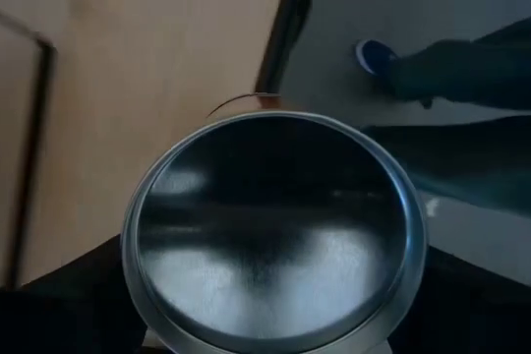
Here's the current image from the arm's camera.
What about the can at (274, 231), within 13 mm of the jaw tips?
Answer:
No.
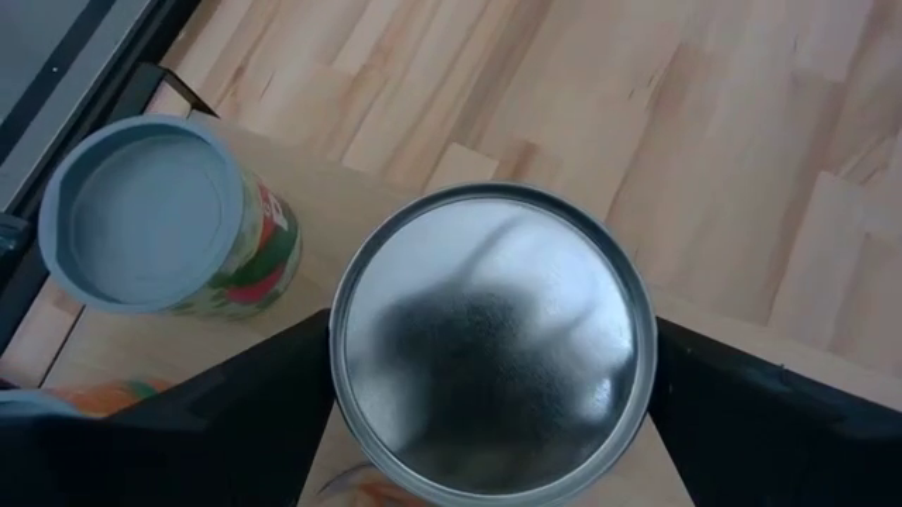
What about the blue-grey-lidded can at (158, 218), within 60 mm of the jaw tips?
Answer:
No.
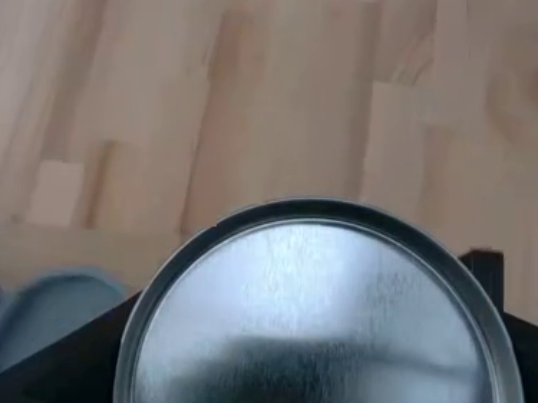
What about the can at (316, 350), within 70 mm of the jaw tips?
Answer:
Yes.
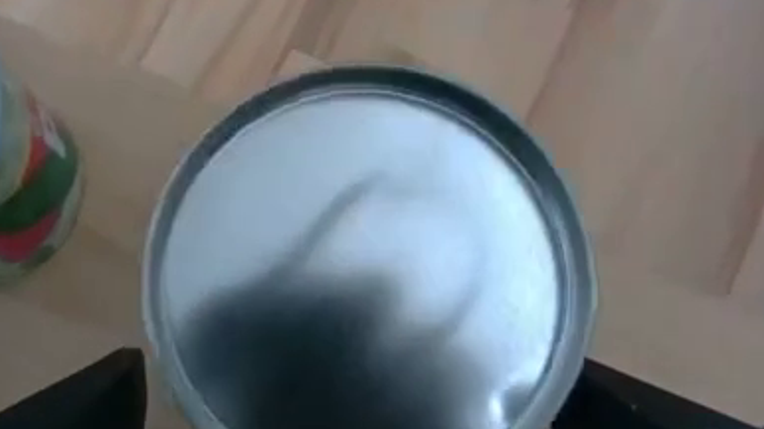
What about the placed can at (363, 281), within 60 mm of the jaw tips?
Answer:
Yes.
